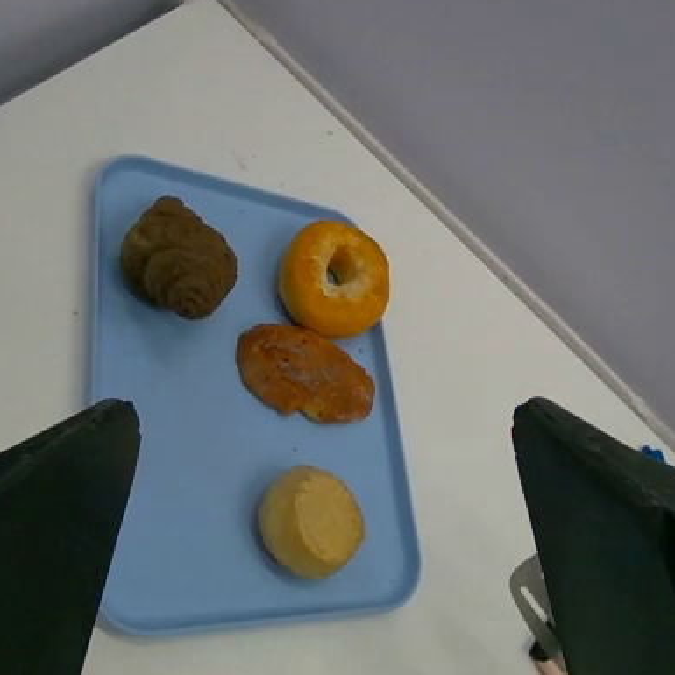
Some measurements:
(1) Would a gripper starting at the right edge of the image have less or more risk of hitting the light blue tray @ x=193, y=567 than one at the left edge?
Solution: less
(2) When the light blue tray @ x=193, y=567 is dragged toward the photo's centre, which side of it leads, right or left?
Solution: right
